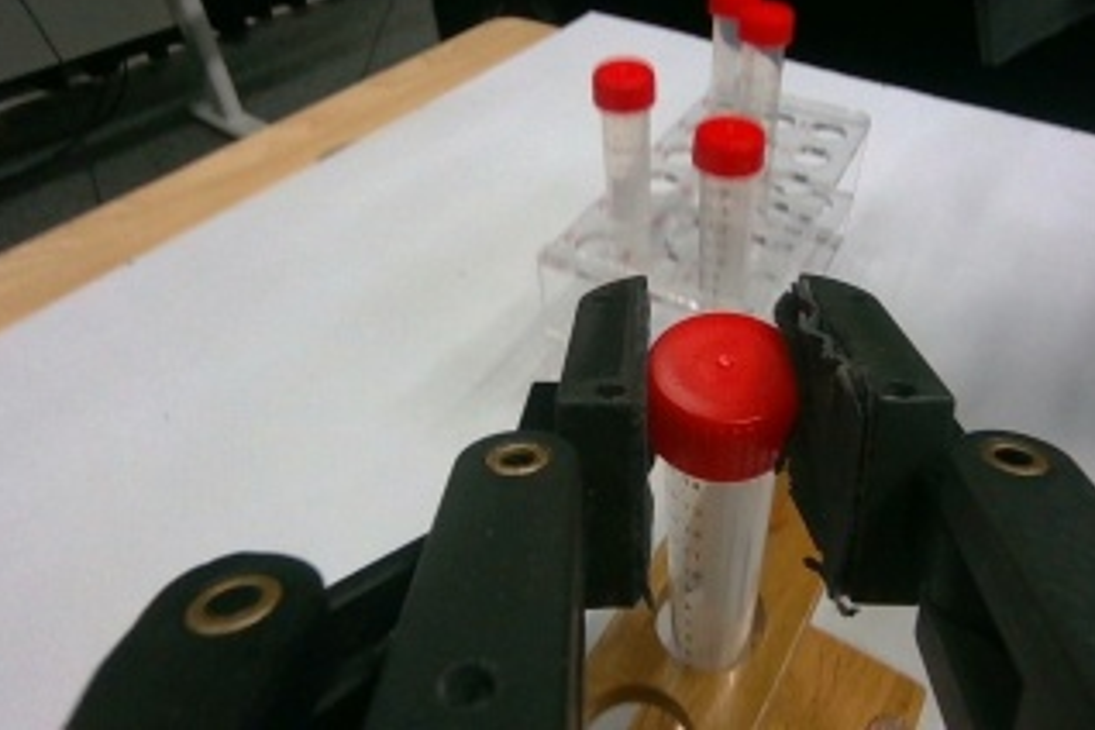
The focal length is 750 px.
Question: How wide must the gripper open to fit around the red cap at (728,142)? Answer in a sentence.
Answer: The true width of the red cap at (728,142) is 2.0 cm.

